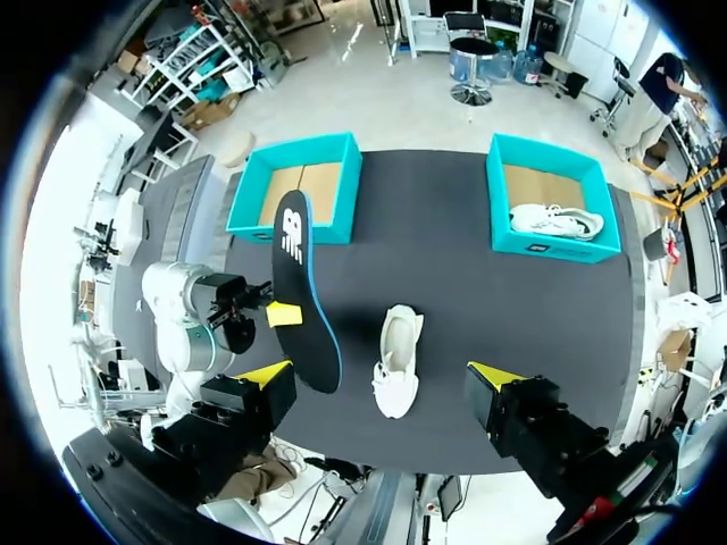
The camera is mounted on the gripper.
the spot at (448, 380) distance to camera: 56.1 centimeters
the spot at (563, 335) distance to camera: 51.3 centimeters
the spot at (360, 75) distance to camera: 184.1 centimeters
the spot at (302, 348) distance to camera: 28.1 centimeters
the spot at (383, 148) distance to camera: 162.7 centimeters
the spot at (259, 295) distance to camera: 30.7 centimeters
